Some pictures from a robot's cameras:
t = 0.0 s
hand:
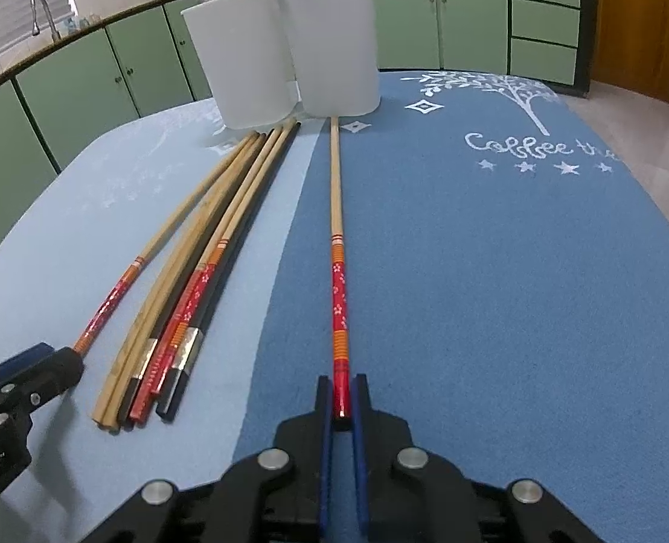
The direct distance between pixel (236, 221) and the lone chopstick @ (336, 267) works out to 0.070 m.
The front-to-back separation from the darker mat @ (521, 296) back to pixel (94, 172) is 0.187 m.
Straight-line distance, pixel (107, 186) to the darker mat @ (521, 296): 0.332 m.
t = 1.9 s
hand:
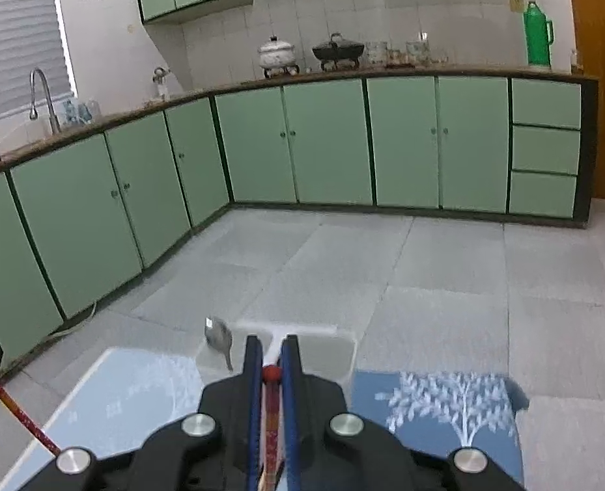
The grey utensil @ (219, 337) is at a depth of 0.398 m.
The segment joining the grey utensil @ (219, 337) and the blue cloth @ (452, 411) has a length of 0.275 m.
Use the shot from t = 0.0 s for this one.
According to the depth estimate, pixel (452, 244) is 0.165 m from the camera.
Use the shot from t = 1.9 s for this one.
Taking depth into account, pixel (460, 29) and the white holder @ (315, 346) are 2.332 m apart.
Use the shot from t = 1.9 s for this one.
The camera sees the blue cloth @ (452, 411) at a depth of 0.405 m.
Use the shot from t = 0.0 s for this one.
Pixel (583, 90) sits 1.486 m from the camera.
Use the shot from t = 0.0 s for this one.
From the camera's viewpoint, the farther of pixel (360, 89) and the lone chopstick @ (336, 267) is pixel (360, 89).
